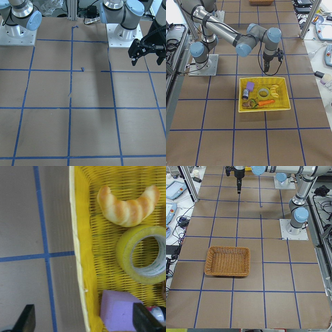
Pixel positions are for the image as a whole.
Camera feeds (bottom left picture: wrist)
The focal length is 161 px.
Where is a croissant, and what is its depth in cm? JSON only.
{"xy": [127, 204], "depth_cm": 29.3}
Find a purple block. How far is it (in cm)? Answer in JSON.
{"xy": [118, 309], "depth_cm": 29.9}
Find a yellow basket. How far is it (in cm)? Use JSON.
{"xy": [78, 252], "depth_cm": 27.1}
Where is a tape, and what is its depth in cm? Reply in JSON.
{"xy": [148, 255], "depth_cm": 35.0}
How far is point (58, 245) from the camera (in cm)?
34.9
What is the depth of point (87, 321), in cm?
28.0
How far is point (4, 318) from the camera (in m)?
0.386
